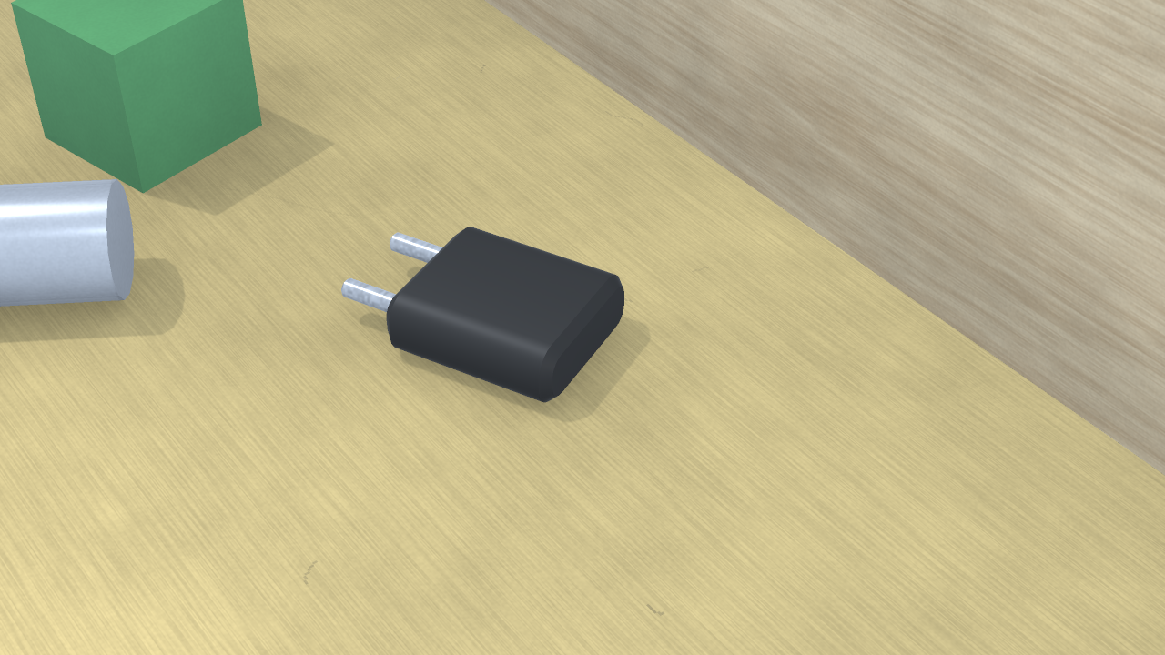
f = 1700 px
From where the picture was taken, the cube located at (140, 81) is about 15.7 inches away.
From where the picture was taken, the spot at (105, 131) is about 16.2 inches away.
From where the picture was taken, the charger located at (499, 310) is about 14.0 inches away.
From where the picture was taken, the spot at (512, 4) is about 20.8 inches away.
